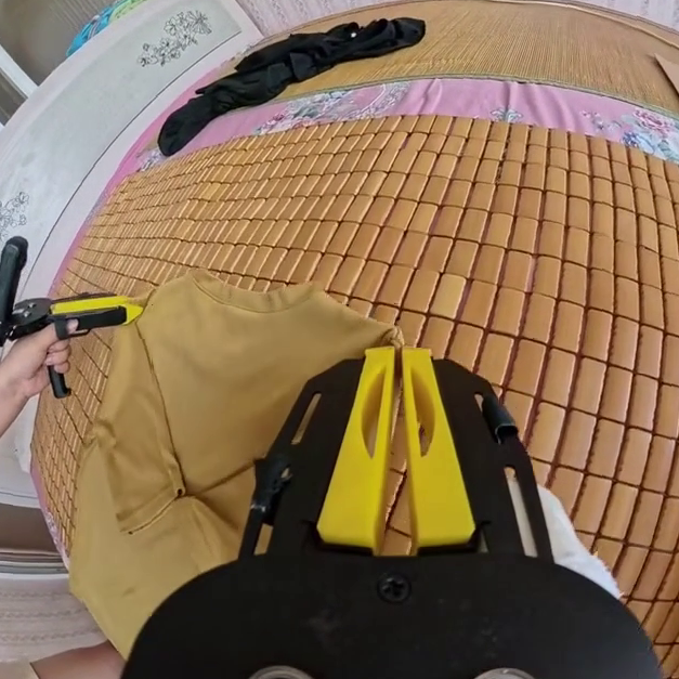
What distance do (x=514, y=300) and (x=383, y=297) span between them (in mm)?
110

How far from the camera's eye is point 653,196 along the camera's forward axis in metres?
0.180

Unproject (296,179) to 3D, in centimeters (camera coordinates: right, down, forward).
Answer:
(-6.4, -21.3, 38.0)

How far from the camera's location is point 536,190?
237mm

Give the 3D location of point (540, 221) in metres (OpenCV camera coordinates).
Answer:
(0.178, -0.111, 0.225)

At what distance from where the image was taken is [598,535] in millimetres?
129

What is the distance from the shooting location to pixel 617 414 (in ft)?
0.495

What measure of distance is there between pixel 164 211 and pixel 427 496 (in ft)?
2.181

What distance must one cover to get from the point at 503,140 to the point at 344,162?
195 millimetres

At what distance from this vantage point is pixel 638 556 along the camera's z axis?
107 millimetres

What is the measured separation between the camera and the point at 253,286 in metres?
0.336

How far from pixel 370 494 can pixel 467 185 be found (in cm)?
30.5

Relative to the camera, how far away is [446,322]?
0.229 m

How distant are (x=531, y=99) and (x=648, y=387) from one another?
39.8 cm

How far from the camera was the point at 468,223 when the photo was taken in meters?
0.253

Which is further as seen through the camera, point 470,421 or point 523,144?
point 523,144

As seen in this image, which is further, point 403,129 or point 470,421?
point 403,129

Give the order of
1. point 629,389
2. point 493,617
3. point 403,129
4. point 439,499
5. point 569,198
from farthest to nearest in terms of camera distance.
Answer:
point 403,129 > point 569,198 > point 629,389 > point 439,499 > point 493,617

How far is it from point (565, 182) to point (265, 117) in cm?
56.2

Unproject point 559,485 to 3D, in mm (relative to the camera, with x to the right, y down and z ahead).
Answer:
(145, 100, 155)

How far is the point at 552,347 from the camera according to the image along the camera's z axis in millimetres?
188

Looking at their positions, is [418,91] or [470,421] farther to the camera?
[418,91]

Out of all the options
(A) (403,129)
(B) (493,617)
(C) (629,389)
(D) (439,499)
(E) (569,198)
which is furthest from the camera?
(A) (403,129)
